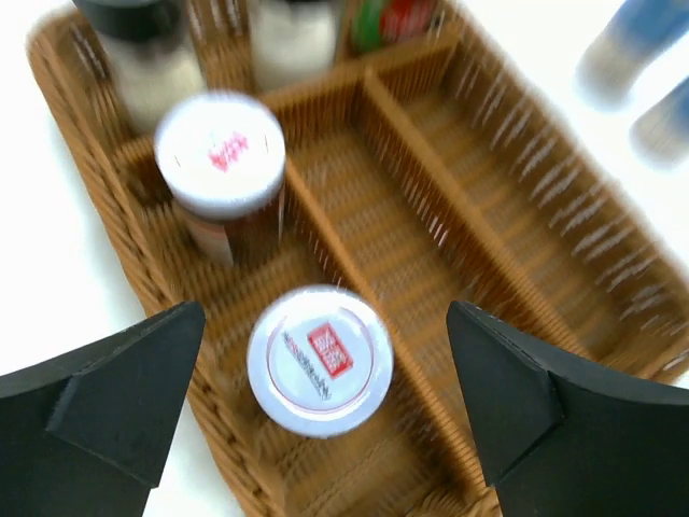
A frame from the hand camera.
object width the short jar near (319, 358):
6.2 cm.
